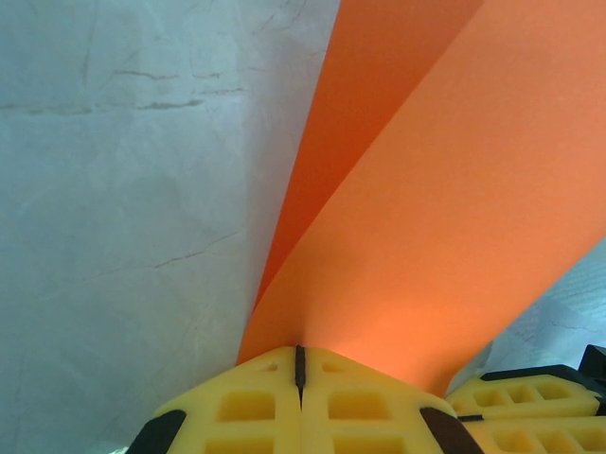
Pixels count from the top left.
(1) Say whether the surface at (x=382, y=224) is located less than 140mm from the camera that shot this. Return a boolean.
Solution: True
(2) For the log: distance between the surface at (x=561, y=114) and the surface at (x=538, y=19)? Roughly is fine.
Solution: That's roughly 26mm.
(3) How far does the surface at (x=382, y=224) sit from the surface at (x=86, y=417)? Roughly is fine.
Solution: That's roughly 72mm.
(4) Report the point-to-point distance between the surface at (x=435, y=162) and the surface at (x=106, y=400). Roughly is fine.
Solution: They're about 85mm apart.
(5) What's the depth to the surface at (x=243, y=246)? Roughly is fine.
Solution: Close to 75mm.
